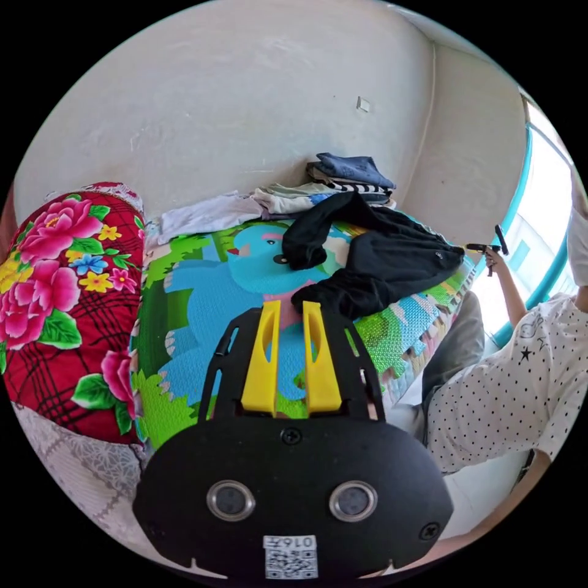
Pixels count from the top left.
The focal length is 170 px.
Quick sanity check: the point at [240, 235] more than 0.8 m out from the camera? Return JSON.

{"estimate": false}

What's the distance from my viewpoint to the point at [351, 182], in m? Return JSON.

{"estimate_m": 0.632}

The point at [311, 271] — depth, in m? Return JSON.

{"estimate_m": 0.400}

Can you estimate how far the point at [311, 271] is from the point at [191, 190], in m? Return JSON.

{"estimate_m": 0.666}

depth of the point at [389, 166]
(Unit: m) Return JSON.

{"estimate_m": 1.000}

what is distance of the point at [209, 343] to the camera
(Unit: m) Return JSON.

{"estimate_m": 0.245}

How far back from the lens is the point at [191, 190], in m? Return JSON.

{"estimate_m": 0.577}

